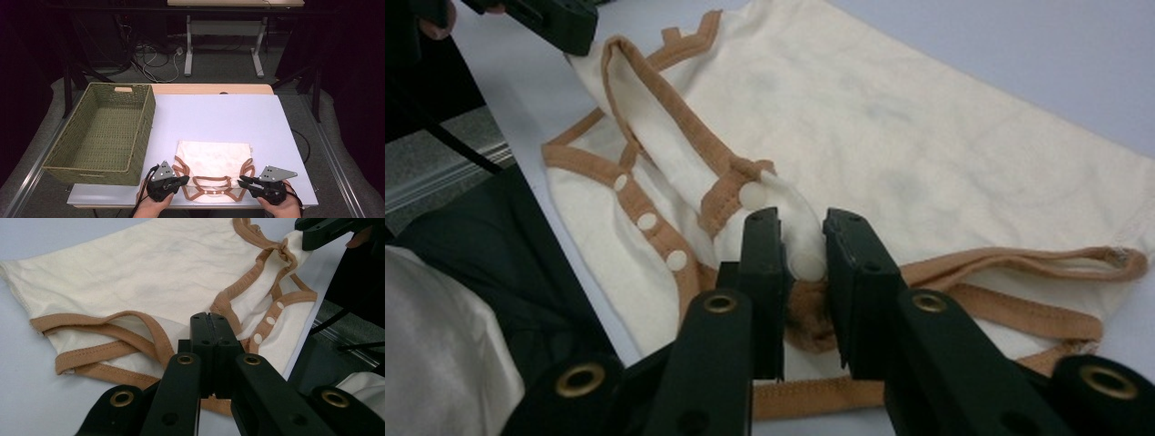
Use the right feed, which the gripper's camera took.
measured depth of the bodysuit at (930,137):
8 inches.
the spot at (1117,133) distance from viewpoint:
8 inches.
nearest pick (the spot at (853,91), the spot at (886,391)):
The spot at (886,391).
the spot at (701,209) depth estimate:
6 inches.
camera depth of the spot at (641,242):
7 inches.
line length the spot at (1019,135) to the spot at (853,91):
3 inches.
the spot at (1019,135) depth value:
8 inches.
